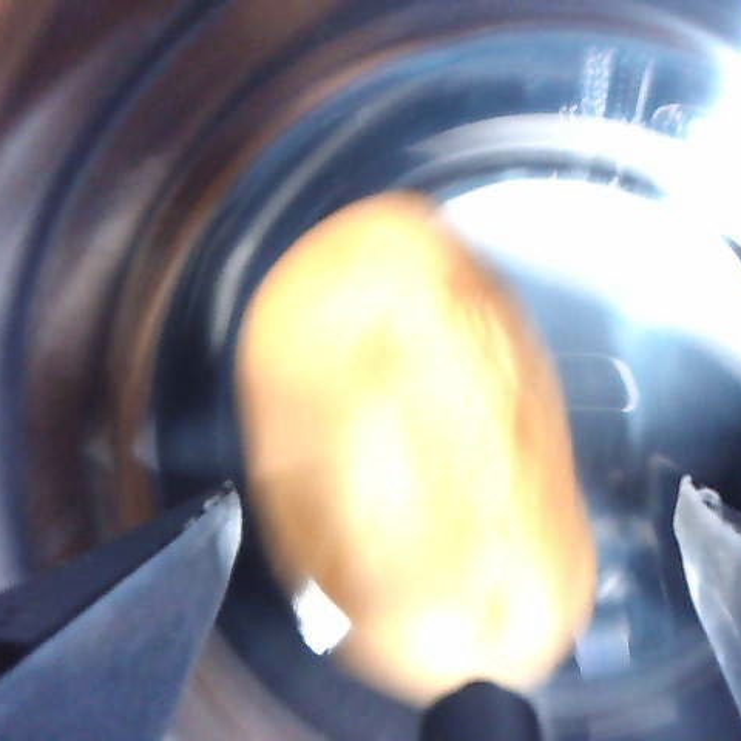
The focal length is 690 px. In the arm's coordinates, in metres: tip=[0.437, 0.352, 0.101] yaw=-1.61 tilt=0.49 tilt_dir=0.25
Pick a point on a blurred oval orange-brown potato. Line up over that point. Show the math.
Blurred oval orange-brown potato: pixel (405, 448)
Spot straight below the gripper: (471, 502)
Gap right in the picture: about -0.009 m
Gap up in the picture: about 0.011 m
Picture right, in the arm's axes = (cos(yaw), sin(yaw)) = (cos(-1.61), sin(-1.61)) = (-0.039, -0.999)
Picture up, in the arm's axes = (-sin(yaw), cos(yaw)) = (0.999, -0.039)
Move = gap right * picture right + gap up * picture up = -0.009 * (-0.039, -0.999) + 0.011 * (0.999, -0.039) = (0.011, 0.009) m
Goal = tip + move = (0.437, 0.352) + (0.011, 0.009) = (0.448, 0.361) m
Length of the move = sqrt(0.011^2 + 0.009^2) = 0.014 m
Lined up to begin with (within 0.02 m)? 0.014 < 0.02, so yes
